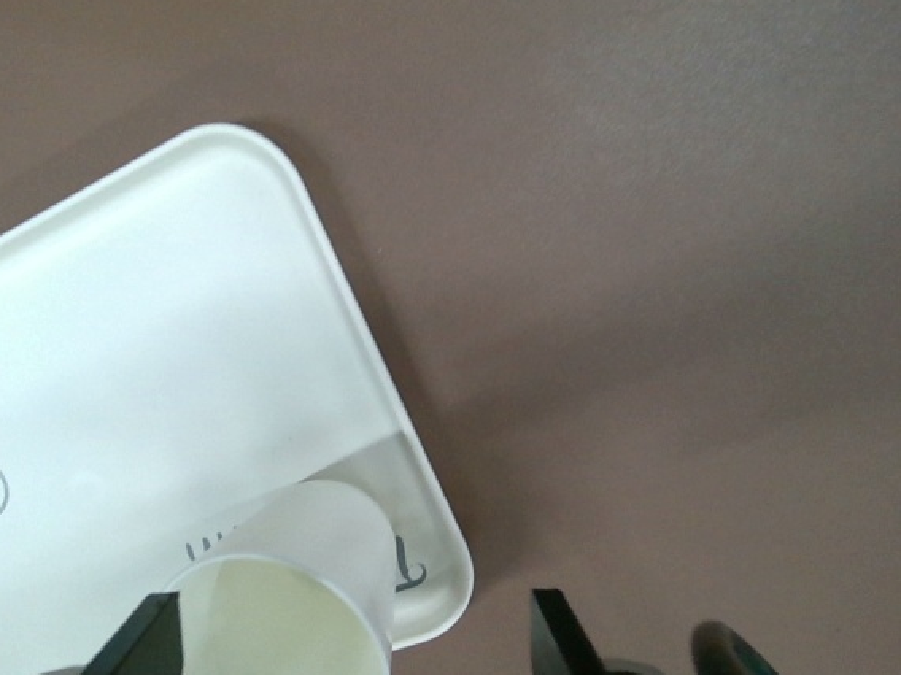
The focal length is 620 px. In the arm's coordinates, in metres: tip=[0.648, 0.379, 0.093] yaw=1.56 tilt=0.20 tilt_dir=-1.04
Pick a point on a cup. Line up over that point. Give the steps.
Cup: pixel (305, 658)
Where the gripper would land: (357, 597)
Offset right in the image ~ -0.025 m
Offset up in the image ~ -0.040 m
Image right, in the arm's axes = (cos(yaw), sin(yaw)) = (cos(1.56), sin(1.56)) = (0.011, 1.000)
Image up, in the arm's axes = (-sin(yaw), cos(yaw)) = (-1.000, 0.011)
Move = offset right * image right + offset up * image up = -0.025 * (0.011, 1.000) + (-0.040) * (-1.000, 0.011) = (0.040, -0.025) m
New position = tip + move = (0.648, 0.379) + (0.040, -0.025) = (0.688, 0.354) m
Length of the move = sqrt(0.040**2 + (-0.025)**2) = 0.047 m
Lined up to begin with (within 0.02 m)? 0.047 >= 0.02, so no
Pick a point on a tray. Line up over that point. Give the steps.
Tray: pixel (150, 359)
Where the gripper would land: (357, 597)
Offset right in the image ~ -0.105 m
Offset up in the image ~ 0.048 m
Image right, in the arm's axes = (cos(yaw), sin(yaw)) = (cos(1.56), sin(1.56)) = (0.011, 1.000)
Image up, in the arm's axes = (-sin(yaw), cos(yaw)) = (-1.000, 0.011)
Move = offset right * image right + offset up * image up = -0.105 * (0.011, 1.000) + 0.048 * (-1.000, 0.011) = (-0.049, -0.104) m
New position = tip + move = (0.648, 0.379) + (-0.049, -0.104) = (0.599, 0.275) m
Length of the move = sqrt((-0.049)**2 + (-0.104)**2) = 0.115 m
Lined up to begin with (within 0.02 m)? 0.115 >= 0.02, so no
